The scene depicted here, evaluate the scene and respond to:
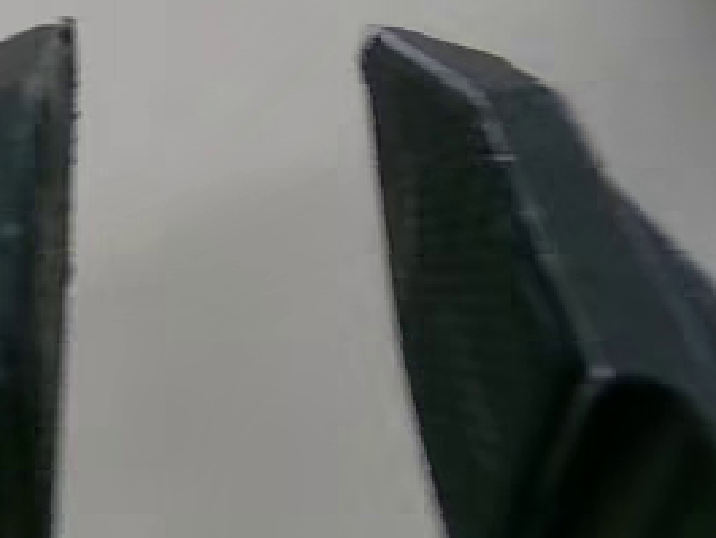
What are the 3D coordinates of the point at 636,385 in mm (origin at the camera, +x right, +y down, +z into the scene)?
(15, 6, 62)

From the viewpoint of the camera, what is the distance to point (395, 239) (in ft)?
0.301

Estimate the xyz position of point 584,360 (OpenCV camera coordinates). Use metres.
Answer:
(0.012, 0.005, 0.061)

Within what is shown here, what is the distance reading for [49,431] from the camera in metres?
0.069

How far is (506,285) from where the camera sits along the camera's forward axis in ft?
0.224

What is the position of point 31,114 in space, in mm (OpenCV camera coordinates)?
(-22, -10, 70)

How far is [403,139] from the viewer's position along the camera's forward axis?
0.090m

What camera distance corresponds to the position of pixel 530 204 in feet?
0.223

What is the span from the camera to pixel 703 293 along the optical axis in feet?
0.224

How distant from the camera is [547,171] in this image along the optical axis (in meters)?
0.070

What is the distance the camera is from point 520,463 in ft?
0.221

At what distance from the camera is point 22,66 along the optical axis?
0.078m
